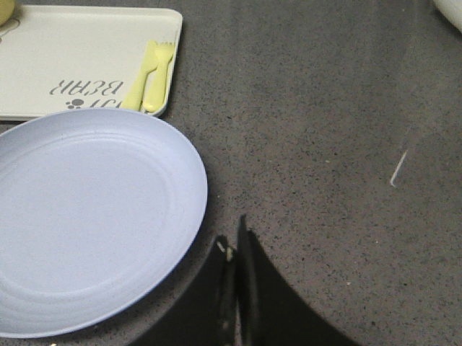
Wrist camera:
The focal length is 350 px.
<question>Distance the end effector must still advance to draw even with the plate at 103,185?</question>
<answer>0.216 meters</answer>
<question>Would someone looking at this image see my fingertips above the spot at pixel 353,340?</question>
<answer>yes</answer>
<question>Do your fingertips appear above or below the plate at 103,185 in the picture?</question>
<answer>below</answer>
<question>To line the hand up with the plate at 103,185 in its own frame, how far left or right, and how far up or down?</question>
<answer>left: 0.125 meters, down: 0.069 meters</answer>
